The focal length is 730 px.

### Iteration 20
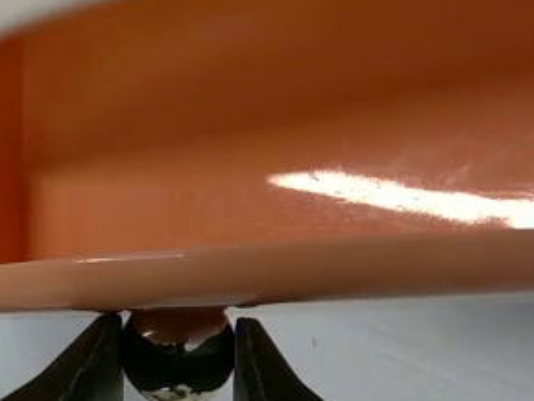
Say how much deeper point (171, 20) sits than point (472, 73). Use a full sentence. The distance from the camera to point (171, 20) minus the distance to point (472, 73) comes out to 0.044 m.
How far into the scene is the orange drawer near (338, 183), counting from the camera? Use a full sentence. The distance between the lens and the orange drawer near (338, 183) is 0.160 m.
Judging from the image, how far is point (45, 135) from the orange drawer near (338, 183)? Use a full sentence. A string stretched from point (45, 135) to the orange drawer near (338, 183) would measure 0.100 m.
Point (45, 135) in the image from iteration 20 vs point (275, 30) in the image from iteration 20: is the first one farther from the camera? yes
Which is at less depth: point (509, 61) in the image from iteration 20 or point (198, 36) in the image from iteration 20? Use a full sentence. Looking at point (509, 61) in the image from iteration 20 and point (198, 36) in the image from iteration 20, what sits nearer the lens is point (509, 61) in the image from iteration 20.

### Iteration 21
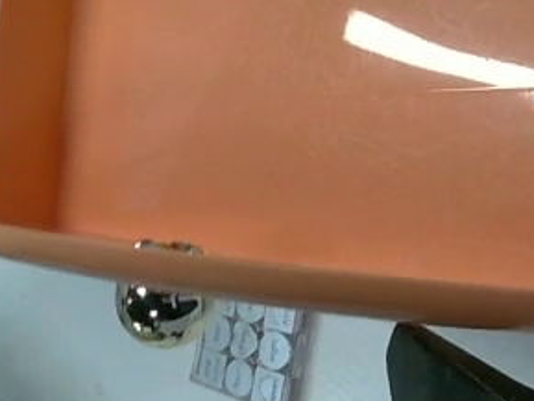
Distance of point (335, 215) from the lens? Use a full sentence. As far as I can tell, point (335, 215) is 0.169 m from the camera.
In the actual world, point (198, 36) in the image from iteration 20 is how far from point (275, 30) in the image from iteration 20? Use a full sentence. The segment joining point (198, 36) in the image from iteration 20 and point (275, 30) in the image from iteration 20 has a length of 0.023 m.
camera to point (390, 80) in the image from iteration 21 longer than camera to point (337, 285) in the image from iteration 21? yes
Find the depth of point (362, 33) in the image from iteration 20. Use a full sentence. From the lens, point (362, 33) in the image from iteration 20 is about 0.156 m away.
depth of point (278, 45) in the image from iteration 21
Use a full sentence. Point (278, 45) in the image from iteration 21 has a depth from the camera of 0.184 m.
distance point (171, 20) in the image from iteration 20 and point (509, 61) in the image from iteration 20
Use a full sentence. The distance from point (171, 20) in the image from iteration 20 to point (509, 61) in the image from iteration 20 is 0.087 m.
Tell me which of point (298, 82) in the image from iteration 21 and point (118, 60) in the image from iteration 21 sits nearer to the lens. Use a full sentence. Checking point (298, 82) in the image from iteration 21 against point (118, 60) in the image from iteration 21, the one with less depth is point (298, 82) in the image from iteration 21.
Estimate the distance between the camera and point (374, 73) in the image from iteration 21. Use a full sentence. Along the camera's viewing axis, point (374, 73) in the image from iteration 21 is 0.166 m out.
